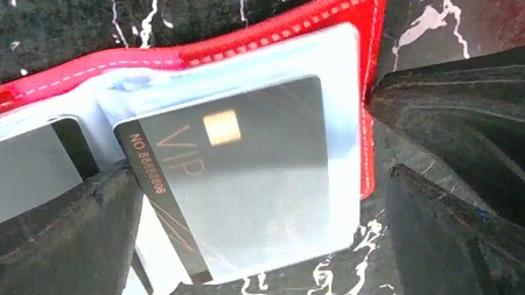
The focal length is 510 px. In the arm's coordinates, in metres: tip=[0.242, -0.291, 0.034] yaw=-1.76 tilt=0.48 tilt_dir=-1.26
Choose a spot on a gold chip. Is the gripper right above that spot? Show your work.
Gold chip: pixel (222, 126)
Where the gripper would land: (258, 167)
Offset right in the image ~ -0.010 m
Offset up in the image ~ 0.017 m
Image right, in the arm's axes = (cos(yaw), sin(yaw)) = (cos(-1.76), sin(-1.76)) = (-0.188, -0.982)
Image up, in the arm's axes = (-sin(yaw), cos(yaw)) = (0.982, -0.188)
Move = offset right * image right + offset up * image up = -0.010 * (-0.188, -0.982) + 0.017 * (0.982, -0.188) = (0.019, 0.007) m
Target = tip + move = (0.242, -0.291) + (0.019, 0.007) = (0.261, -0.284) m
Distance to move = sqrt(0.019**2 + 0.007**2) = 0.02025 m
Lined up (within 0.02 m)? 0.02025 >= 0.02, so no
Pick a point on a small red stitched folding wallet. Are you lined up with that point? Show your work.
Small red stitched folding wallet: pixel (277, 67)
Where the gripper would land: (258, 167)
Offset right in the image ~ 0.006 m
Offset up in the image ~ 0.033 m
Image right, in the arm's axes = (cos(yaw), sin(yaw)) = (cos(-1.76), sin(-1.76)) = (-0.188, -0.982)
Image up, in the arm's axes = (-sin(yaw), cos(yaw)) = (0.982, -0.188)
Move = offset right * image right + offset up * image up = 0.006 * (-0.188, -0.982) + 0.033 * (0.982, -0.188) = (0.031, -0.012) m
Target = tip + move = (0.242, -0.291) + (0.031, -0.012) = (0.273, -0.303) m
Distance to move = sqrt(0.031**2 + (-0.012)**2) = 0.033 m
Lined up (within 0.02 m)? 0.033 >= 0.02, so no
